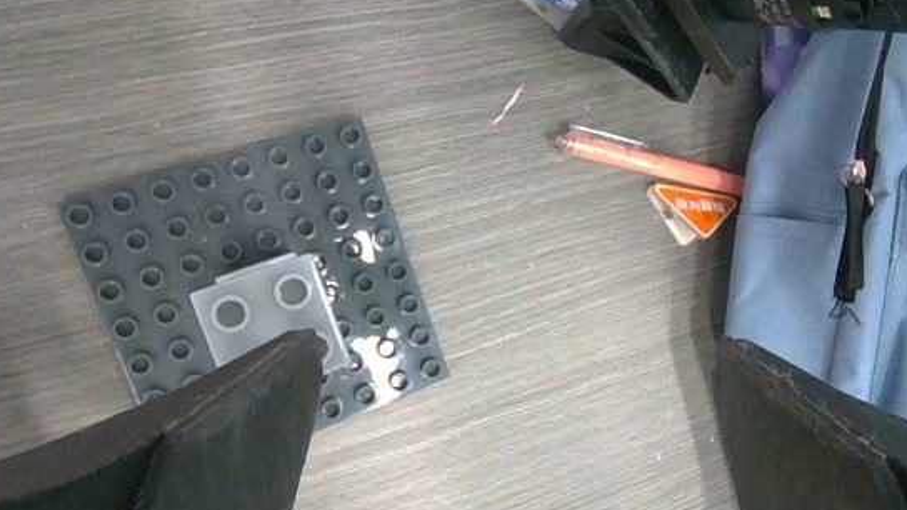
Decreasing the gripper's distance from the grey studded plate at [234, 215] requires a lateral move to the left.
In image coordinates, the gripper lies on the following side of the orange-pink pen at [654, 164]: left.
